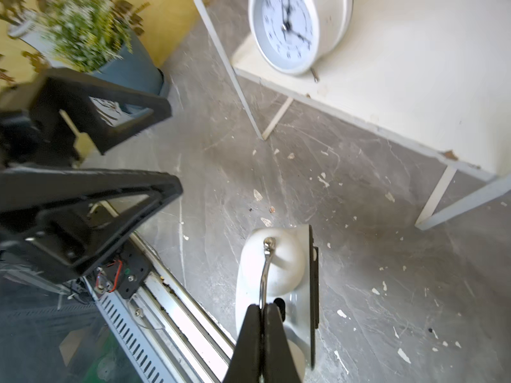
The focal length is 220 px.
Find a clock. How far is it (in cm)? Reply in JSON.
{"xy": [299, 29], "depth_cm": 19.9}
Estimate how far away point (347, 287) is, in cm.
30.0
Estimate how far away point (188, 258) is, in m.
0.374
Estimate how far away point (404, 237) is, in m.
0.301
